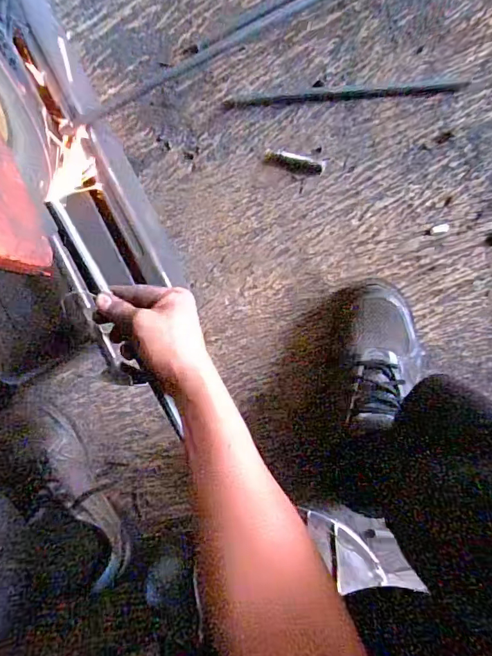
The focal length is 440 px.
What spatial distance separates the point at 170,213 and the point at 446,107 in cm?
36.1

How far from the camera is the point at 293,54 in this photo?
1.766 ft

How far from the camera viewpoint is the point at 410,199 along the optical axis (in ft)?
1.77

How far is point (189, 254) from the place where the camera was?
57.8cm

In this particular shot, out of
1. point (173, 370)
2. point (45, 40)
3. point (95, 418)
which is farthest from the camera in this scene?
point (95, 418)

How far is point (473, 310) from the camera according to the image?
21.72 inches

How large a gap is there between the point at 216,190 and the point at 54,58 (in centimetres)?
23.8

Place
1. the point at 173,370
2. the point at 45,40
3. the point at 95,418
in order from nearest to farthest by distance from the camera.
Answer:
the point at 173,370
the point at 45,40
the point at 95,418

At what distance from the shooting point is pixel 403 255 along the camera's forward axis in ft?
1.80

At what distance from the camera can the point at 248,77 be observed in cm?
54.8

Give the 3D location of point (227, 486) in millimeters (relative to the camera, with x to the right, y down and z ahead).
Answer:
(-14, 115, 317)

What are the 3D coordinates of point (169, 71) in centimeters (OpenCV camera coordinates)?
(-9.8, -33.0, 56.1)

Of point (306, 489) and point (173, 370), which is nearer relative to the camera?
point (173, 370)

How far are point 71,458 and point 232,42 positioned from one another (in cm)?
57.0

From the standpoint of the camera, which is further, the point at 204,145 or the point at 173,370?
the point at 204,145

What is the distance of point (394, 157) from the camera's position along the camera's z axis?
21.19 inches

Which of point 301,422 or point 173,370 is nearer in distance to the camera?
point 173,370

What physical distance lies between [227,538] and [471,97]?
55.1 cm

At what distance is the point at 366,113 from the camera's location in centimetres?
53.2

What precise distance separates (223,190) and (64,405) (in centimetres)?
36.7

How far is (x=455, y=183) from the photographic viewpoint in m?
0.53

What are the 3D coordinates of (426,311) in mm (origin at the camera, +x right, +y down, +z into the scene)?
(229, -21, 555)

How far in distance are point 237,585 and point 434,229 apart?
455 mm
